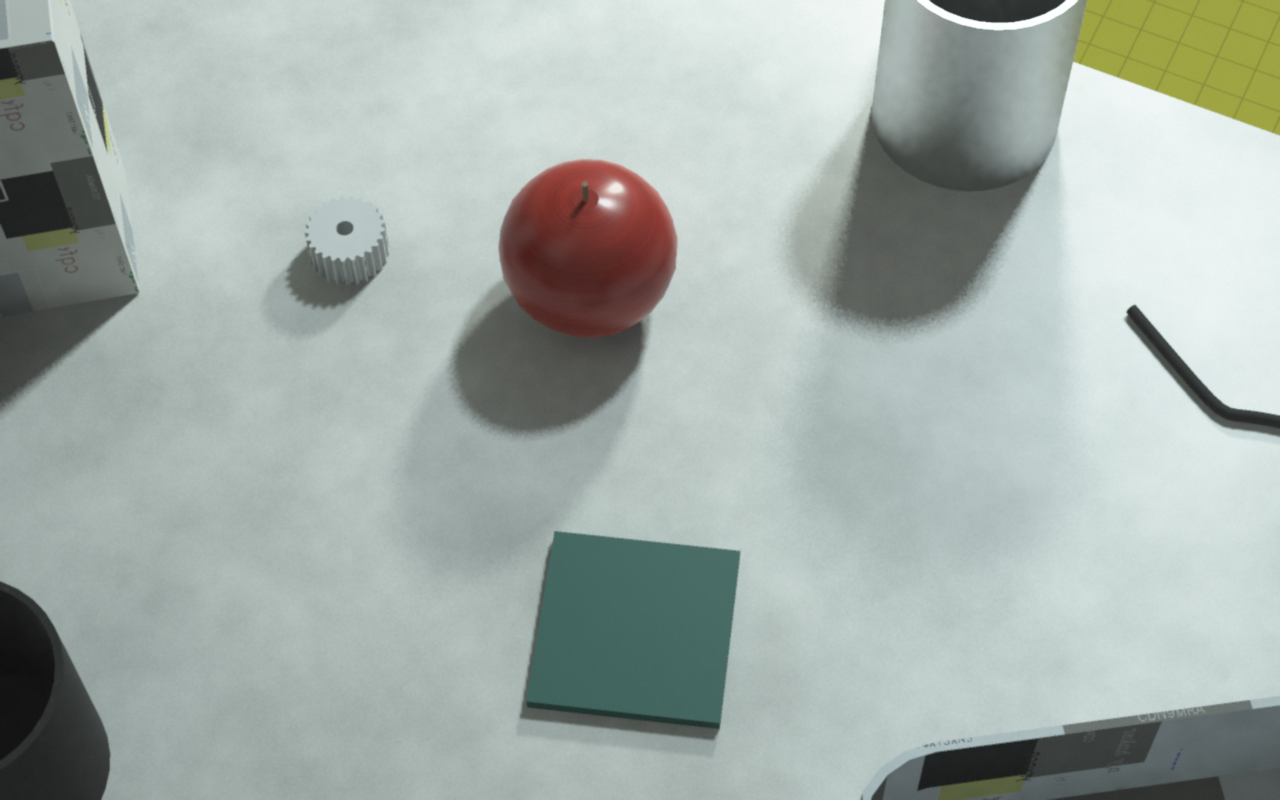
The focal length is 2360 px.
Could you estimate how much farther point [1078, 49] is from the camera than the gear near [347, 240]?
~100.1 centimeters.

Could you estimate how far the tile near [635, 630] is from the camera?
~91.7 centimeters.

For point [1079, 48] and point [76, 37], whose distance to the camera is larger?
Point [1079, 48].

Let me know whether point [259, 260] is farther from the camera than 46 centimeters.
Yes.

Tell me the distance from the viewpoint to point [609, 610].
~92.2 centimeters.

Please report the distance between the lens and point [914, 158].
~102.8 centimeters.

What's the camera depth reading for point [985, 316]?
~99.9 centimeters.

